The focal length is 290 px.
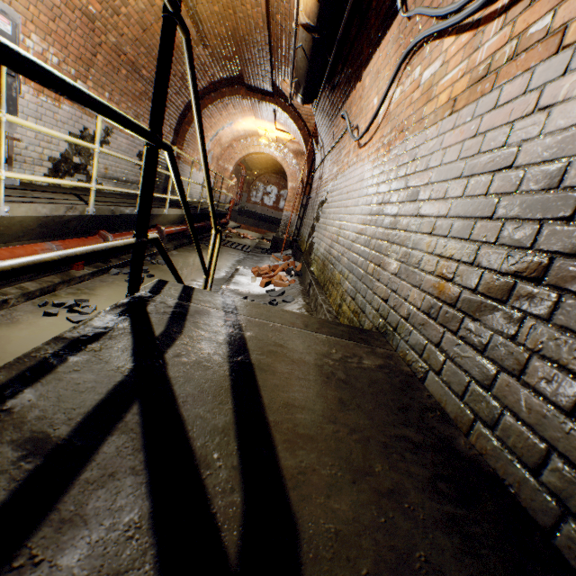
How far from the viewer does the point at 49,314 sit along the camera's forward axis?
2.83 metres

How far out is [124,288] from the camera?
4.01 m

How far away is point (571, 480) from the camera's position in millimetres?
659

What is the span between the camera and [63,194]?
4098 mm

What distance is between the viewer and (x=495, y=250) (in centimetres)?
104

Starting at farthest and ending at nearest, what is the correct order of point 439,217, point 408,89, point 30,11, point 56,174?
point 56,174, point 30,11, point 408,89, point 439,217

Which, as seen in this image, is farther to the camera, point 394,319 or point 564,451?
point 394,319

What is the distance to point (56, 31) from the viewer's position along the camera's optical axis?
4062 millimetres

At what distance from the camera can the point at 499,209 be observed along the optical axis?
1074 millimetres

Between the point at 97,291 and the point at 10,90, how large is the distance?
8.39ft

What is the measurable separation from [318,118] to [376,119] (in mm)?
4731

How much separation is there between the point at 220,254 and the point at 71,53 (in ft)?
15.8

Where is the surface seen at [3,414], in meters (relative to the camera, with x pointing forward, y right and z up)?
(0.62, -0.61, -0.27)

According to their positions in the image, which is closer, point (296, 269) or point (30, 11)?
point (30, 11)

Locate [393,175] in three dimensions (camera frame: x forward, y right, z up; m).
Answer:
(2.24, 0.82, 0.87)

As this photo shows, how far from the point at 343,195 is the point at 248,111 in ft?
29.4

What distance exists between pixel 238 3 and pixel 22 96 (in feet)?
12.3

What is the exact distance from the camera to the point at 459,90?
1536 mm

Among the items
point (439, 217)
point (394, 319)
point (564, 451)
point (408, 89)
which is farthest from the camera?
point (408, 89)

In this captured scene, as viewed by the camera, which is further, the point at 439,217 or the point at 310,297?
the point at 310,297

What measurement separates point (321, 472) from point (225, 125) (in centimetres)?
1332

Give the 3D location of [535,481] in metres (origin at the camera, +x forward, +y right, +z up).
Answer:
(0.73, 0.63, -0.49)

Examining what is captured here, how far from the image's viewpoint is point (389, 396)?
1.11 m
